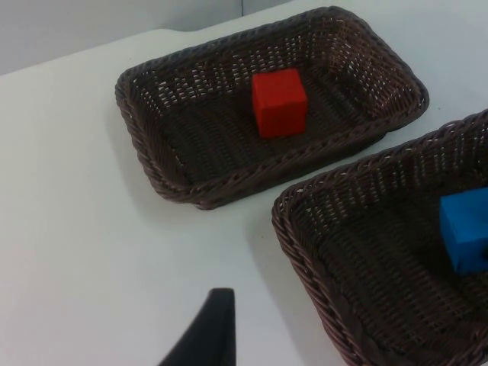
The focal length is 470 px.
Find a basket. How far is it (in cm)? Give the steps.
Position in the image: (185, 104)
Edges: (137, 150), (396, 56)
Size in the image = √((396 - 137)² + (150 - 56)²) = 276 px
True size ≈ 29.3 cm
Distance = focal length × true size / size in the image = 470 × 29.3 / 276 = 49.9 cm
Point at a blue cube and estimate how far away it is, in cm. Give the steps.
Position in the image: (463, 211)
Edges: (463, 192), (463, 274)
Size in the image = 274 - 192 = 82 px
True size ≈ 7.3 cm
Distance = focal length × true size / size in the image = 470 × 7.3 / 82 = 41.8 cm
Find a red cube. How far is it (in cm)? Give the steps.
Position in the image: (280, 103)
Edges: (275, 71), (285, 135)
Size in the image = √((285 - 275)² + (135 - 71)²) = 65 px
True size ≈ 6.8 cm
Distance = focal length × true size / size in the image = 470 × 6.8 / 65 = 49.2 cm
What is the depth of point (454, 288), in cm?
41.8
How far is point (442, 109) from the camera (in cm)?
55.4
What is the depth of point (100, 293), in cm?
44.1
